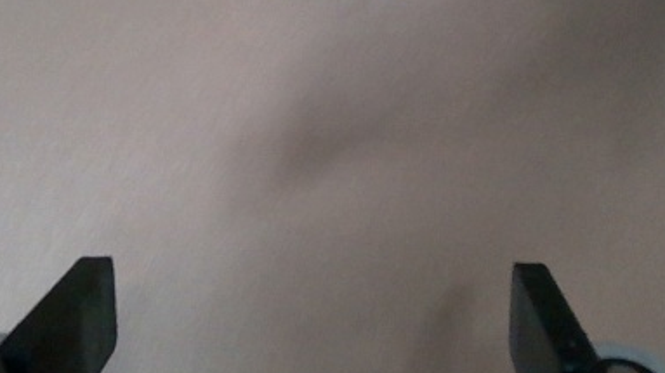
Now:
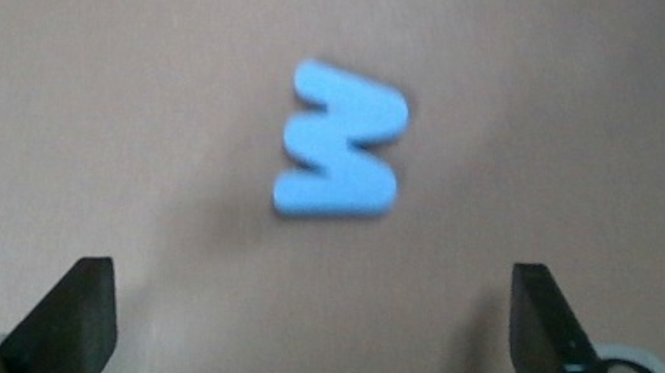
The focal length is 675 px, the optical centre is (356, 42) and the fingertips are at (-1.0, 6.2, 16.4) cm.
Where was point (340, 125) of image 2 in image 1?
out of view
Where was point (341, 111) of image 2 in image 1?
out of view
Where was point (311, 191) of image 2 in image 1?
out of view
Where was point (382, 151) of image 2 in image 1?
out of view
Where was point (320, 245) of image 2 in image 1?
[322, 13]
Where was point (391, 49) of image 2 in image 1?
out of view
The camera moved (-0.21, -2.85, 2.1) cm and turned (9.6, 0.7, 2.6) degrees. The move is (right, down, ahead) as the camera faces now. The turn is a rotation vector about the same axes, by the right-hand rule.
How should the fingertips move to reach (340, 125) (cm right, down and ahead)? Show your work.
Same point in image 1: out of view, so can't triangulate
Depth ~ 17.8 cm
Right of the camera = (x - centre x) * depth / focal length = (340 - 356) * 17.8 / 675 = -0.4 cm
Down from the camera = (y - centre y) * depth / focal length = (125 - 42) * 17.8 / 675 = 2.2 cm
From the fingertips = (right, down, depth) - fingertips = (-0.4, 2.2, 17.8) - (-1.0, 6.2, 16.4) = (0.6, -4.0, 1.4) cm
Between the fingers? no
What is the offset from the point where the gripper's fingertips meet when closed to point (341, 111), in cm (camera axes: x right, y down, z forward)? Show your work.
Same point in image 1: out of view, so can't triangulate
Depth ~ 17.9 cm
Right of the camera = (x - centre x) * depth / focal length = (341 - 356) * 17.9 / 675 = -0.4 cm
Down from the camera = (y - centre y) * depth / focal length = (111 - 42) * 17.9 / 675 = 1.8 cm
From the fingertips = (right, down, depth) - fingertips = (-0.4, 1.8, 17.9) - (-1.0, 6.2, 16.4) = (0.6, -4.4, 1.5) cm
Between the fingers? no
